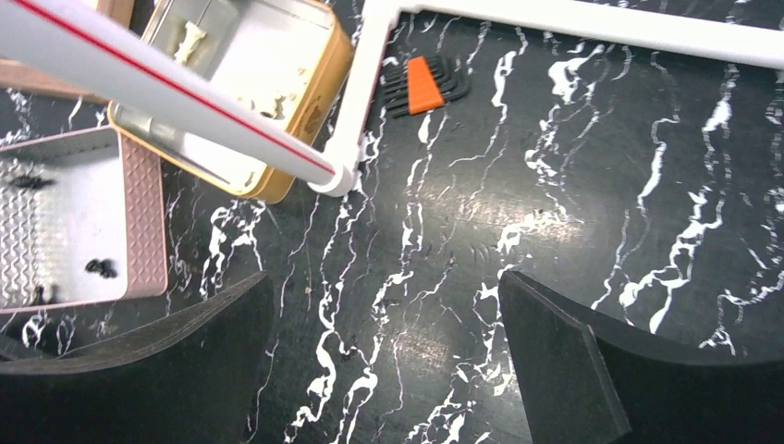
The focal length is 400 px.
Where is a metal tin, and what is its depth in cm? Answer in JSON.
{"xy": [77, 221], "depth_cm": 44.7}
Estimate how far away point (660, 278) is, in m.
0.326
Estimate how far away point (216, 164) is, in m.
0.414
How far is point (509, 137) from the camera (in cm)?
35.9
